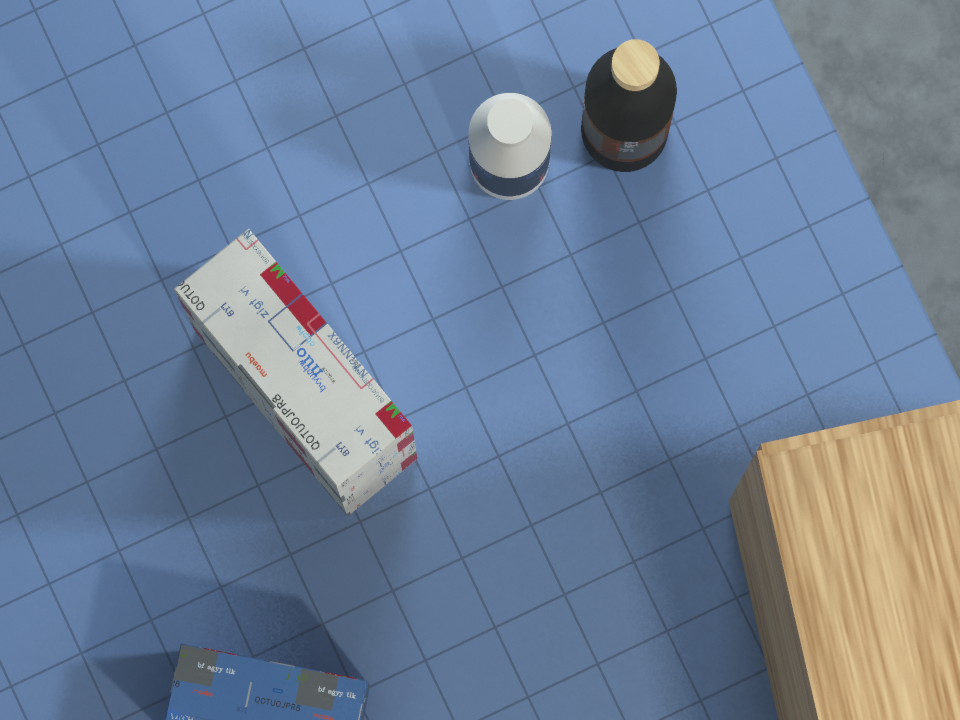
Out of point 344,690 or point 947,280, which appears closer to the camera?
point 344,690

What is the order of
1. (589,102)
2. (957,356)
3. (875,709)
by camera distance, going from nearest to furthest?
1. (875,709)
2. (589,102)
3. (957,356)

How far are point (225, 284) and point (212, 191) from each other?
0.731ft

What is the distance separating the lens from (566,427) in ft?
9.628

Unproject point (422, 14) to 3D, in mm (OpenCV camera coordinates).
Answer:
(-40, -238, 2972)

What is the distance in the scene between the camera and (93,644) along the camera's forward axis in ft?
9.569

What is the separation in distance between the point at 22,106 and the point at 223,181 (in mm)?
148

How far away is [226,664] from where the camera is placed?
284.5cm

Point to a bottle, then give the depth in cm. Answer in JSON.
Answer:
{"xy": [628, 107], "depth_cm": 278.8}

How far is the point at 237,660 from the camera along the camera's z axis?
284.5cm

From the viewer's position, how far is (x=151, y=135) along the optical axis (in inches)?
116.59

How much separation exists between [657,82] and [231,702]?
1.619 feet

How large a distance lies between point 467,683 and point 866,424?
0.422m

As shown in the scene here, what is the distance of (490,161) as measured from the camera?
284.8 cm

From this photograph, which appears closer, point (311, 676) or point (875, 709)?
point (875, 709)

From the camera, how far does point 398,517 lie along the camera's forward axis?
2927 mm

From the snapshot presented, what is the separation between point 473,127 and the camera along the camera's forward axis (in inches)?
112.26

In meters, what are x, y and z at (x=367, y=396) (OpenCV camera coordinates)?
(-0.071, 0.023, 2.735)
